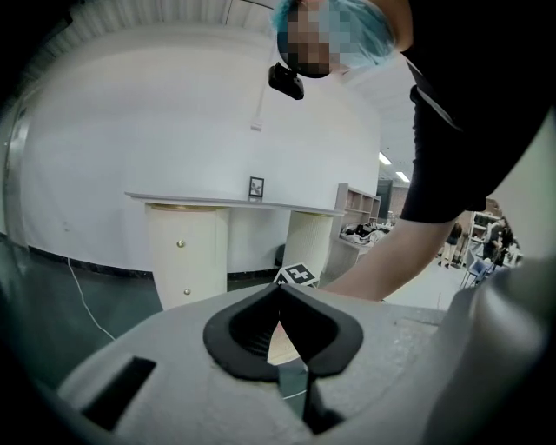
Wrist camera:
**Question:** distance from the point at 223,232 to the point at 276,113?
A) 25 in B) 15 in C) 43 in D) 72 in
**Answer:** C

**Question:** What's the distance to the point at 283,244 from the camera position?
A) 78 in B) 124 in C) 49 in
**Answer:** C

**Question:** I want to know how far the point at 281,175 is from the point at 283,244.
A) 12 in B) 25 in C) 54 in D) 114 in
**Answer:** B

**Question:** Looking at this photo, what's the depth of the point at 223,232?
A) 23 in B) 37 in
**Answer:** A

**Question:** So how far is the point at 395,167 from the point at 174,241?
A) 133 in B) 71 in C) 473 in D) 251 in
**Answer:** D

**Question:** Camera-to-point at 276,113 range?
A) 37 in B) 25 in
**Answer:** A

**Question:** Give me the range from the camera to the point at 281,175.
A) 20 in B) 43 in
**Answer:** B

